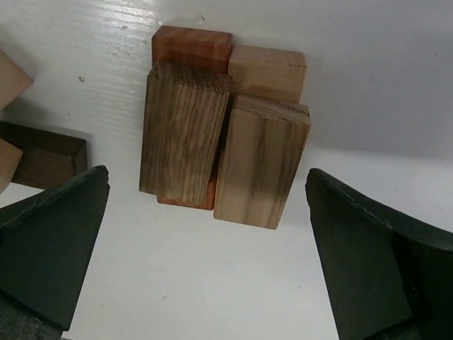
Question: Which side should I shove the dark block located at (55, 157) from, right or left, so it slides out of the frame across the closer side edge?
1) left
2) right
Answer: 2

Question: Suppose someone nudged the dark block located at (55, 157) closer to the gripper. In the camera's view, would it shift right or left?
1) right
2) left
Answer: 1

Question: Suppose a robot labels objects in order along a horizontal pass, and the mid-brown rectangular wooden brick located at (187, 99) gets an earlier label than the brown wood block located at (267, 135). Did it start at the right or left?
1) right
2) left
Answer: 2

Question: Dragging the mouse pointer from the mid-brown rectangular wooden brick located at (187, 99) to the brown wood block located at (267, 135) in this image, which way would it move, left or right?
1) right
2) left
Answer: 1

